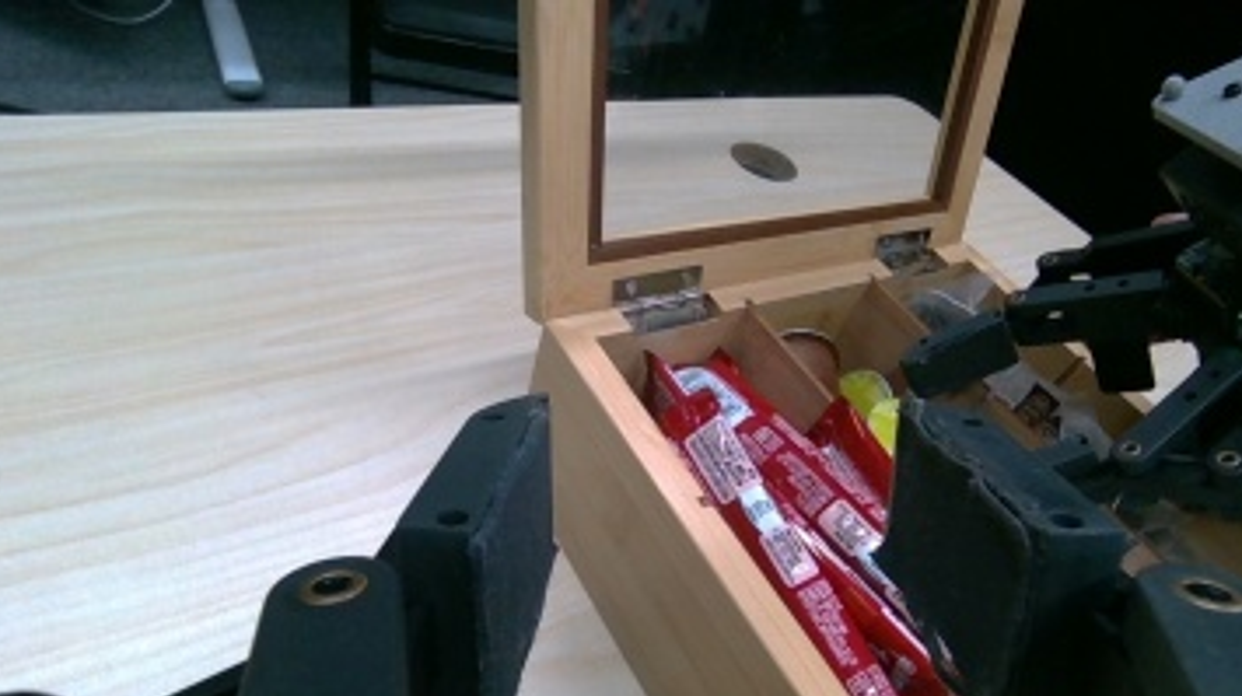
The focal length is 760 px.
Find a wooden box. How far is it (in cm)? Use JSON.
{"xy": [652, 218], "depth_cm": 26.4}
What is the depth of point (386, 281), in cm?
34.5
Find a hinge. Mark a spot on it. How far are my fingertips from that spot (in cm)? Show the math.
Where the fingertips would meet: pixel (725, 470), depth ≈ 11.4 cm
Hinge: pixel (659, 299), depth ≈ 26.9 cm
Forward = object depth − fingertip depth = 26.9 − 11.4 = 15.5 cm
Right of the fingertips ≈ -1.0 cm
Down from the fingertips ≈ -5.0 cm
Total distance = √(forward² + right² + down²) = √(15.5² + (-1.0)² + (-5.0)²) = 16.3 cm
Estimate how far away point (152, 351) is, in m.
0.285
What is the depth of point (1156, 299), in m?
0.245
